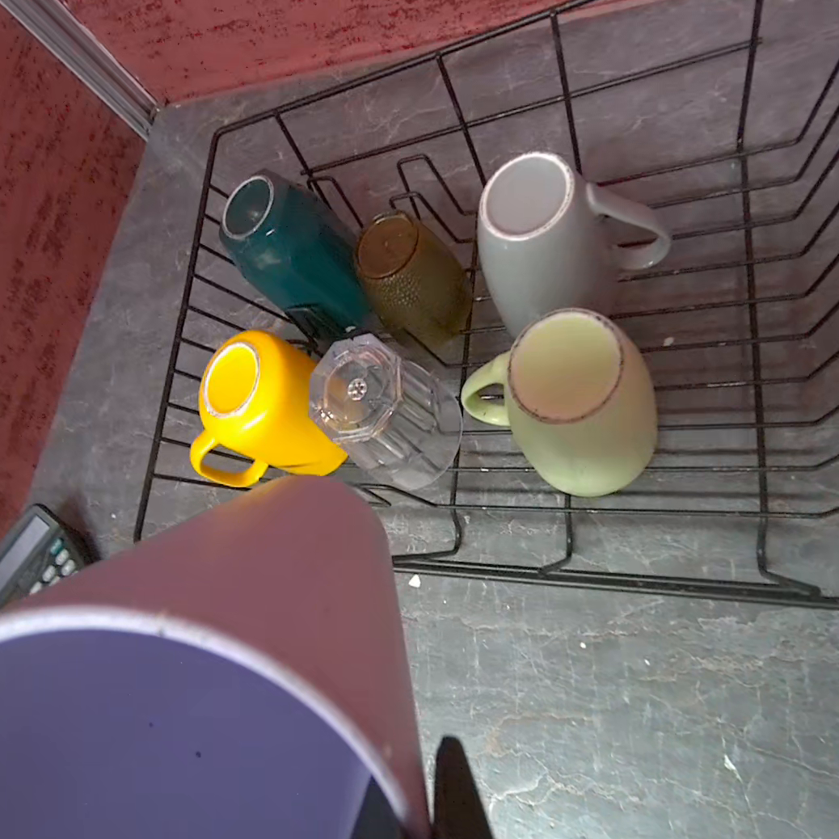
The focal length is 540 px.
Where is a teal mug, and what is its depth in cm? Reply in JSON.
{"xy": [288, 242], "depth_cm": 37.7}
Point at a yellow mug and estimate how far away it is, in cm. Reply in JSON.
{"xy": [255, 380], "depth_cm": 35.3}
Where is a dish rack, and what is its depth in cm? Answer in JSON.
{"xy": [740, 107], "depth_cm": 39.6}
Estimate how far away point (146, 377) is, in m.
0.598
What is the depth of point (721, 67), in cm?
40.9
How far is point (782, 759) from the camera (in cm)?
30.0
